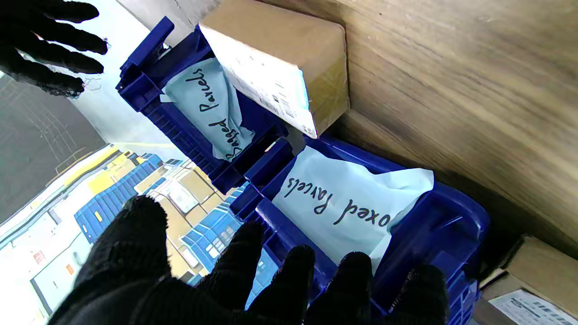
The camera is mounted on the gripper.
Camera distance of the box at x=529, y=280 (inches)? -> approx. 6.0 inches
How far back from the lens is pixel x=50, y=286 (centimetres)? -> approx. 50.4 centimetres
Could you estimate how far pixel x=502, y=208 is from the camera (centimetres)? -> approx. 16.7 centimetres
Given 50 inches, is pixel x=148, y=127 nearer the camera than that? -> yes
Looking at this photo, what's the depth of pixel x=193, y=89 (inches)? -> approx. 12.6 inches
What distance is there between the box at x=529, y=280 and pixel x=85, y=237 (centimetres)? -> approx. 70.2 centimetres
